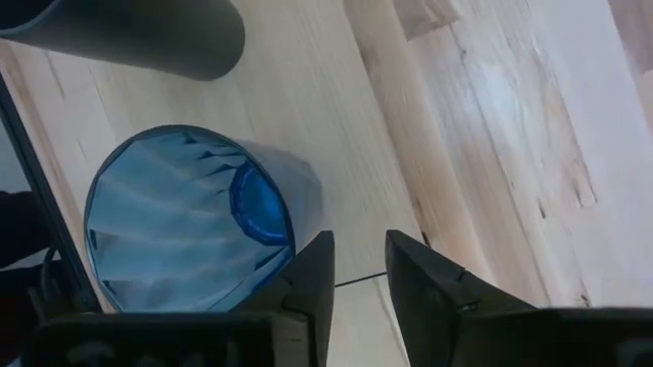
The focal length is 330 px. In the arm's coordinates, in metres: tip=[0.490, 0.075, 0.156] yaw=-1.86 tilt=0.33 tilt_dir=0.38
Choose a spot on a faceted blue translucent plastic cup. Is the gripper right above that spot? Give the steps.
Faceted blue translucent plastic cup: pixel (241, 197)
Spot straight below the gripper: (379, 194)
Offset right in the picture ≈ -0.094 m
Offset up in the picture ≈ -0.003 m
Picture right, in the arm's axes = (cos(yaw), sin(yaw)) = (cos(-1.86), sin(-1.86)) = (-0.285, -0.958)
Picture up, in the arm's axes = (-sin(yaw), cos(yaw)) = (0.958, -0.285)
Move = offset right × picture right + offset up × picture up = -0.094 × (-0.285, -0.958) + (-0.003) × (0.958, -0.285) = (0.024, 0.091) m
New position = tip + move = (0.490, 0.075) + (0.024, 0.091) = (0.514, 0.166) m
Length of the move = √(0.024² + 0.091²) = 0.094 m
Lined up (within 0.02 m)? 0.094 ≥ 0.02, so no
